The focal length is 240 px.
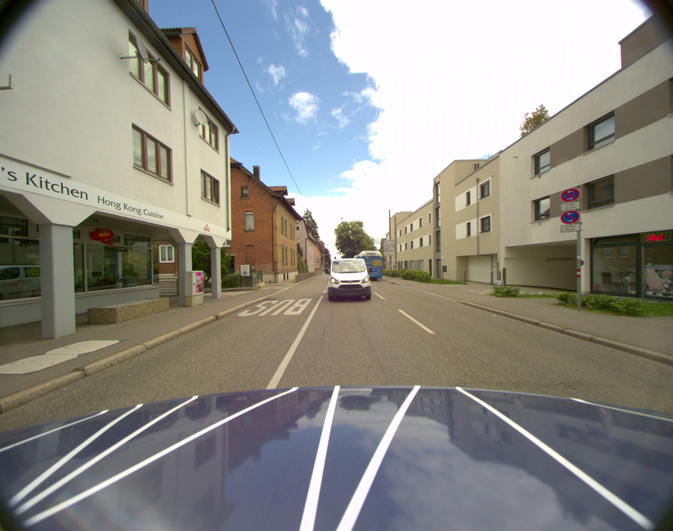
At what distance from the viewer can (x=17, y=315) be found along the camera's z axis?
630cm

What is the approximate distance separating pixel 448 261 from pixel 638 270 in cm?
1633

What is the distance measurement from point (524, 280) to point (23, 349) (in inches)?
918

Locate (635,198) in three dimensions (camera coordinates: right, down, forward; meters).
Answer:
(11.92, -2.80, 9.46)

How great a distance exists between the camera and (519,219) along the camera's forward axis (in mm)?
15542

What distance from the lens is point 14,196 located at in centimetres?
453

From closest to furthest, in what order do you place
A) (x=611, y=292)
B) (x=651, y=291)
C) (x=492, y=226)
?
(x=651, y=291)
(x=611, y=292)
(x=492, y=226)

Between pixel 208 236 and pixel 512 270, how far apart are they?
1961 centimetres

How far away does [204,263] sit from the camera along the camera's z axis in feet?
55.4

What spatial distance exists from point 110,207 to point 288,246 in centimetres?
2133

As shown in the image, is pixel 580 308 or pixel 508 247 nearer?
pixel 580 308

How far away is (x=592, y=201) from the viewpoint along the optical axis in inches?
448

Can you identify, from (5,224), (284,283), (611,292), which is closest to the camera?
(5,224)

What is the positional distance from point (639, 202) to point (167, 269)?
32.2m

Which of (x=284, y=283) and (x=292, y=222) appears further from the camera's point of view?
(x=292, y=222)

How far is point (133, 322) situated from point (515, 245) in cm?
2043

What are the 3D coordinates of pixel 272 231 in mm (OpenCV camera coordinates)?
(-6460, -3580, 23230)

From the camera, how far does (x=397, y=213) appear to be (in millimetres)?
48266

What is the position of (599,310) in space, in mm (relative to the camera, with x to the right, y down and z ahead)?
(7918, 1285, 7161)

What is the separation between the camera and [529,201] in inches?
580

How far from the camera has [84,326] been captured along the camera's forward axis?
6.98 metres

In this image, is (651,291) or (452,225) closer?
(651,291)

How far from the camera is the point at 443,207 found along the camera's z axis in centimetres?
2691
